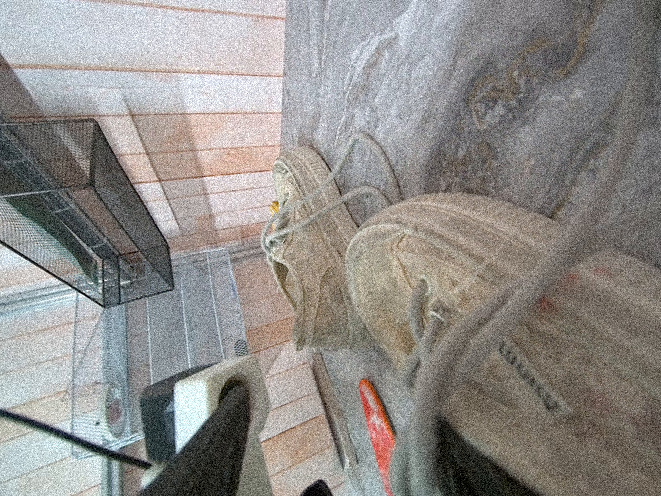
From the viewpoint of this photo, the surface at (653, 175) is eighty-one millimetres away.
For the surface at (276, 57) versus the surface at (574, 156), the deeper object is the surface at (276, 57).
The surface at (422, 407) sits eighty-six millimetres from the camera.
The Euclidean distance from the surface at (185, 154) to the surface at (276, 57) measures two hundred forty-three millimetres.
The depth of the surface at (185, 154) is five hundred thirty-three millimetres.
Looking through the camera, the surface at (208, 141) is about five hundred twenty-four millimetres away.
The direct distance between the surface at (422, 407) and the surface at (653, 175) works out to ninety-seven millimetres.
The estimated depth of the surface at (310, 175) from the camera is three hundred nine millimetres.
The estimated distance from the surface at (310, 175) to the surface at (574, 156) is two hundred forty-three millimetres.
